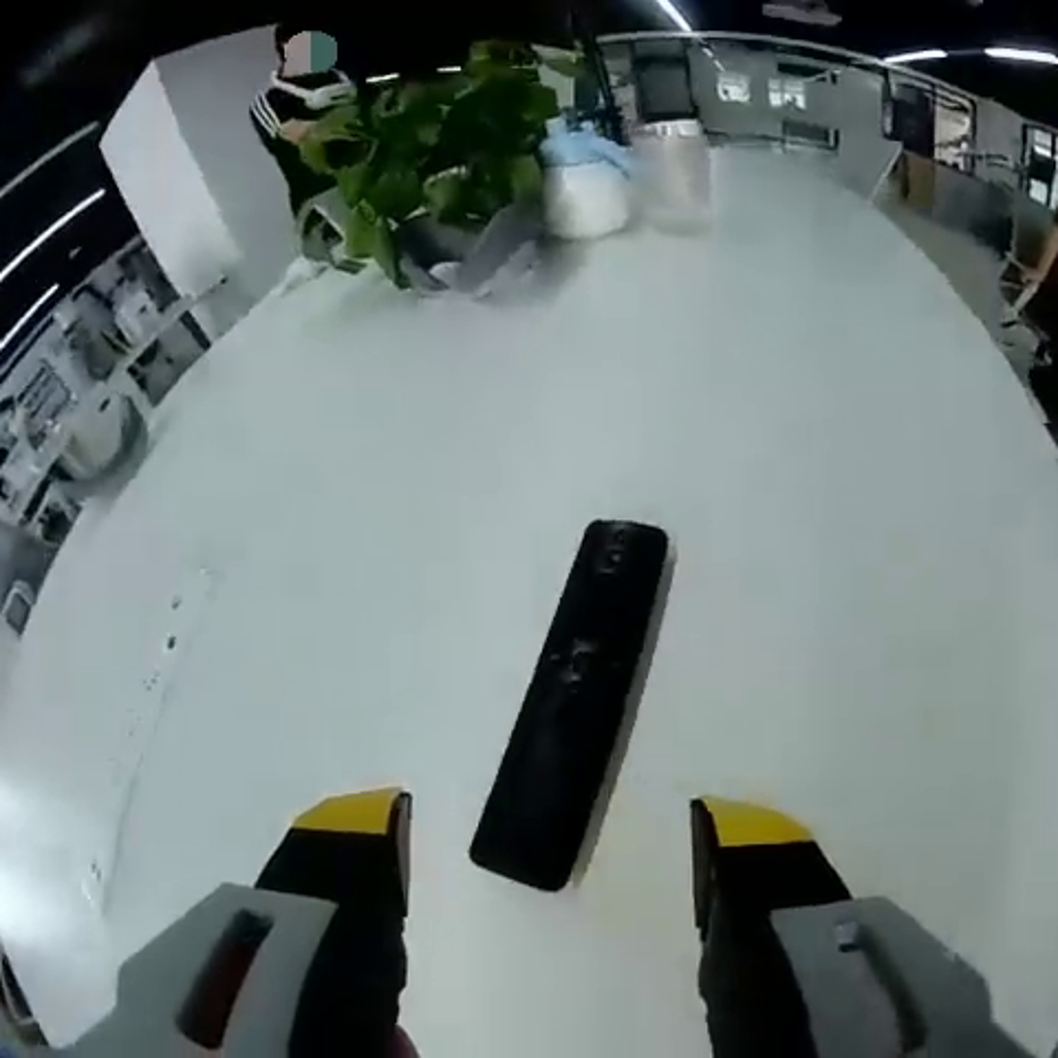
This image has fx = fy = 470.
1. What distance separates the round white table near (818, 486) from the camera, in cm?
19.9 cm
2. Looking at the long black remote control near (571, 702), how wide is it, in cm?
3.9 cm
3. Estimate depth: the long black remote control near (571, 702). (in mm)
171 mm
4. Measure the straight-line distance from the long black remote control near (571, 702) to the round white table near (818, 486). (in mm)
154 mm
